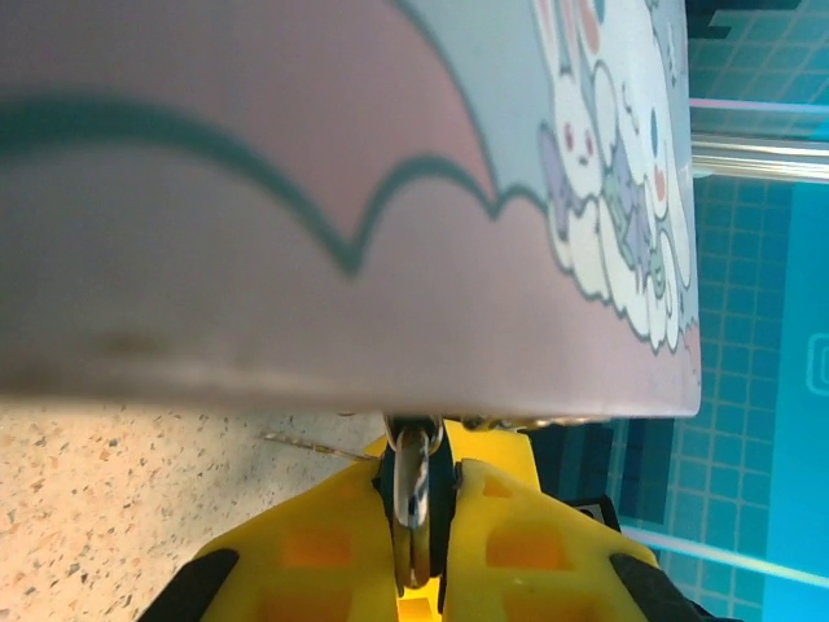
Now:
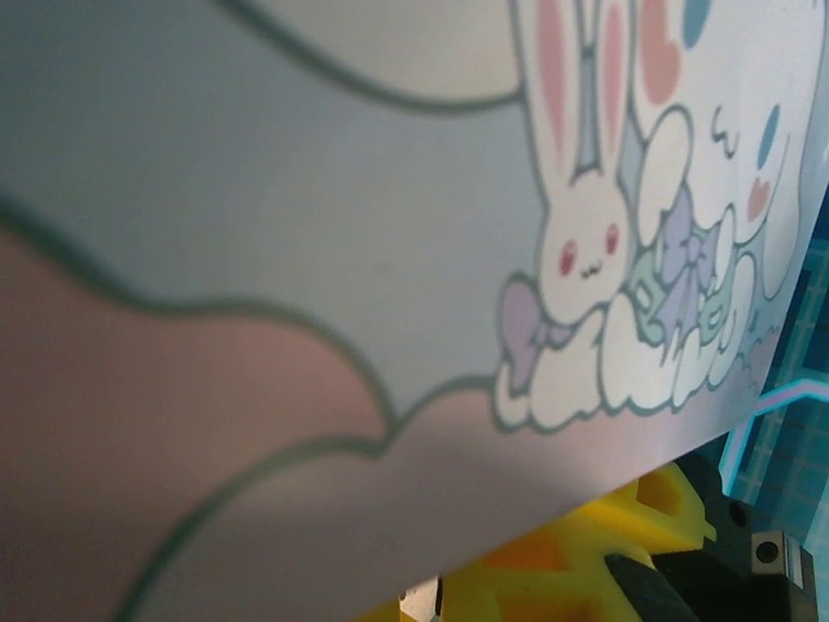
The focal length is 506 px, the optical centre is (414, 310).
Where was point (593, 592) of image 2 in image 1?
on the gripper
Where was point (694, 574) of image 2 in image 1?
out of view
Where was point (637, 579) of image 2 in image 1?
on the gripper
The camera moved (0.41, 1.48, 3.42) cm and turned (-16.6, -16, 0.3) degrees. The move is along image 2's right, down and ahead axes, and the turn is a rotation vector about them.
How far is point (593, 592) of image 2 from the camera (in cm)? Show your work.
In image 1: it moves with the camera, so can't triangulate
Depth ≈ 5.5 cm
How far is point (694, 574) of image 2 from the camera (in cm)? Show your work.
In image 1: out of view, so can't triangulate
Depth ≈ 12.2 cm
